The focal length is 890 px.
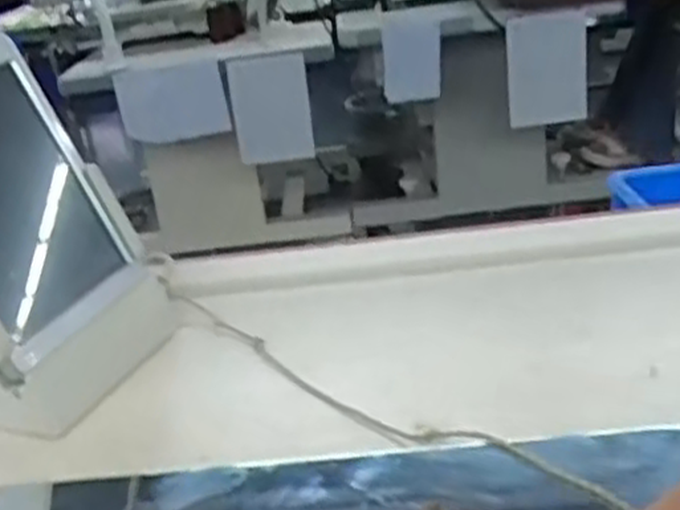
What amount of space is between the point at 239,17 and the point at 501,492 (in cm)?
255.8

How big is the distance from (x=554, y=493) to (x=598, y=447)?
0.172ft

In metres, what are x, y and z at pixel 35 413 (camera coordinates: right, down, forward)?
(-0.201, 0.105, 0.578)

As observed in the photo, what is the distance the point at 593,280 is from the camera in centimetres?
70.8

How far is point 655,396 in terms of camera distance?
56.7 cm

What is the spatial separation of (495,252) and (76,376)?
0.34m

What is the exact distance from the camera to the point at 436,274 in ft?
2.42

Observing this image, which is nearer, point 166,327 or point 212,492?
point 212,492

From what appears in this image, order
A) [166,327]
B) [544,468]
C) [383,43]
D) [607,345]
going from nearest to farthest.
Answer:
[544,468]
[607,345]
[166,327]
[383,43]

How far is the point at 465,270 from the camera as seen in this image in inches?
28.70

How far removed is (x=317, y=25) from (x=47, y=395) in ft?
7.74

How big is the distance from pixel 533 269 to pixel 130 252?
12.50 inches

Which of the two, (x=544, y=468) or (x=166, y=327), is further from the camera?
(x=166, y=327)

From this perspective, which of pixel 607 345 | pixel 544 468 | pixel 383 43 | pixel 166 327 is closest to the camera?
pixel 544 468

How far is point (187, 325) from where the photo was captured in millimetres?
705

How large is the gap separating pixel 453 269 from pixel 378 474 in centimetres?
28.5

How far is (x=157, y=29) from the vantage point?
9.258ft

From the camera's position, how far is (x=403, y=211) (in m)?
2.78

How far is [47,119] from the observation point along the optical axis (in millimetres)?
647

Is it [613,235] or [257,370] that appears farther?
[613,235]

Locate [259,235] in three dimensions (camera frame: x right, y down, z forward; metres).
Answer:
(-0.262, -0.064, 2.885)

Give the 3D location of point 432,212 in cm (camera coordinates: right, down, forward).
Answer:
(28.9, -13.3, 281.4)

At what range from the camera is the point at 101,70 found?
256.9cm
